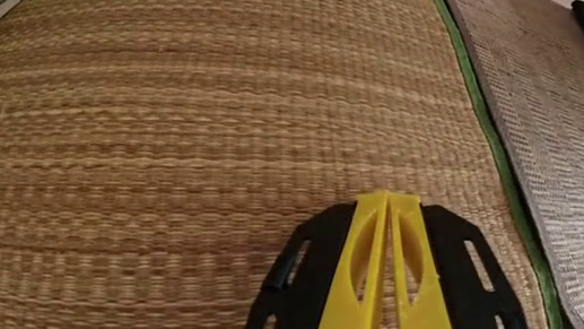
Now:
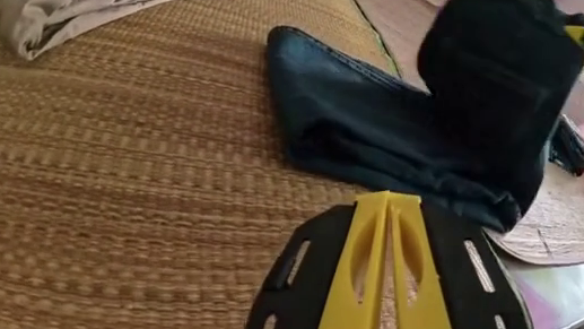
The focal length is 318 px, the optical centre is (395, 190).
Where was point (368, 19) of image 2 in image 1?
out of view
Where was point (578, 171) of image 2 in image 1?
out of view
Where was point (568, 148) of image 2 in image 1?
out of view
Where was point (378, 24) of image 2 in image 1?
out of view
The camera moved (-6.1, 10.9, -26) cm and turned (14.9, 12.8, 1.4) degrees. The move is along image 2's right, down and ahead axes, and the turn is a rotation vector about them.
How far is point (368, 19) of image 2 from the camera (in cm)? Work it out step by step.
Same point in image 1: out of view, so can't triangulate
Depth: about 103.0 cm
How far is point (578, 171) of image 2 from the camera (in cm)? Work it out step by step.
Same point in image 1: out of view, so can't triangulate
Depth: about 121.9 cm
